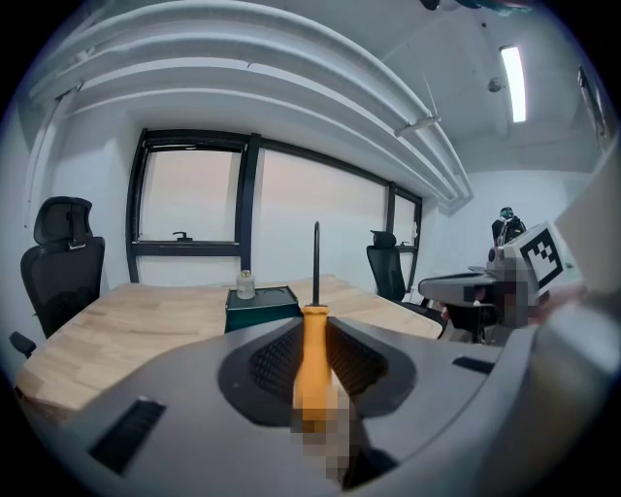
<question>Give the depth of point column 408, row 287 relative to the camera.</question>
<answer>Estimated at 229.6 cm.</answer>
<question>Please tell me the depth of the screwdriver at column 312, row 370 as seen from the camera.</question>
<answer>About 9.5 cm.</answer>
<question>Estimate the real-world distance between point column 254, row 131 and point column 221, row 137.</question>
<answer>Around 24.1 cm, point to point.</answer>
<question>What's the depth to point column 252, row 218?</question>
<answer>105.8 cm or so.</answer>
